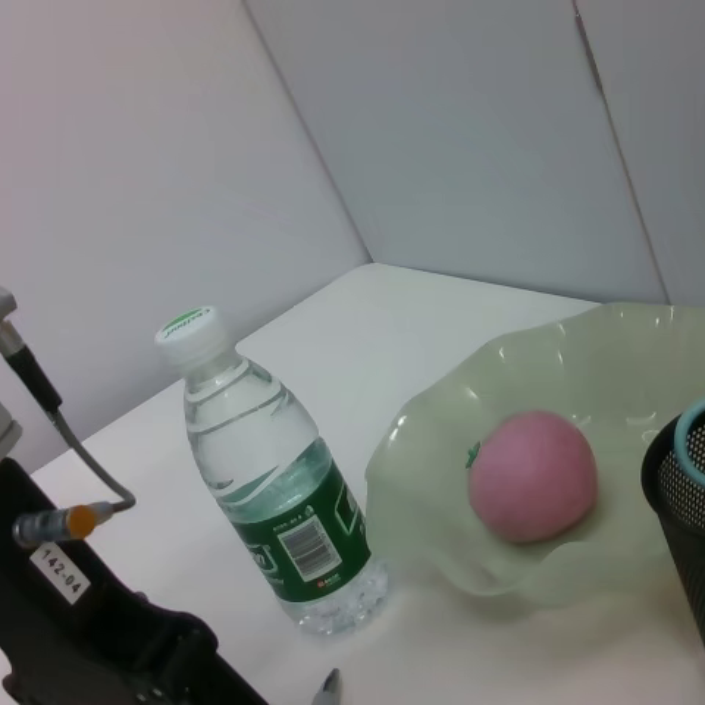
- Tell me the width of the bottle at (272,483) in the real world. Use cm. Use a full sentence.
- The physical width of the bottle at (272,483) comes out to 5.8 centimetres.
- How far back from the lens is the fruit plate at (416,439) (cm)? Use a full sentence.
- The fruit plate at (416,439) lies at roughly 50.3 centimetres from the camera.
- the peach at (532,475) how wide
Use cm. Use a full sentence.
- A gripper closing on the peach at (532,475) needs an opening of about 6.6 centimetres.
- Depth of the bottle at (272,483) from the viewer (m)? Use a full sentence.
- Relative to the camera, the bottle at (272,483) sits at a depth of 0.418 metres.
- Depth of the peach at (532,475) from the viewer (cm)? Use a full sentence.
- The peach at (532,475) has a depth from the camera of 42.7 centimetres.
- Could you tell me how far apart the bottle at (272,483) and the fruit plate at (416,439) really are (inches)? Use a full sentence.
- A string stretched from the bottle at (272,483) to the fruit plate at (416,439) would measure 4.4 inches.
